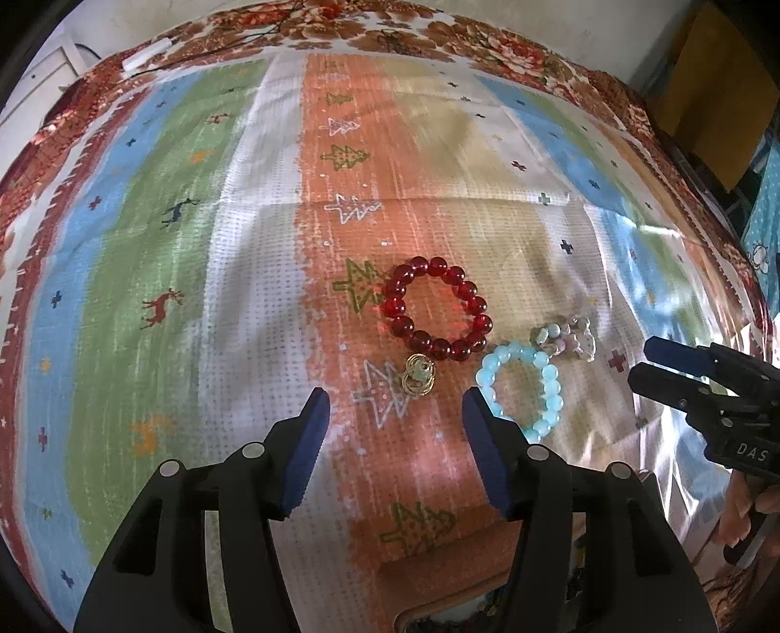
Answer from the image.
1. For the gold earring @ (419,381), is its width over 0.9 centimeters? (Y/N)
Y.
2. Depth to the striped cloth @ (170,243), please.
17.2 centimeters.
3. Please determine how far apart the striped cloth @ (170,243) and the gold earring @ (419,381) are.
20.3 centimeters.
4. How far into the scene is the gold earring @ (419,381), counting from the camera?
17.1 centimeters.
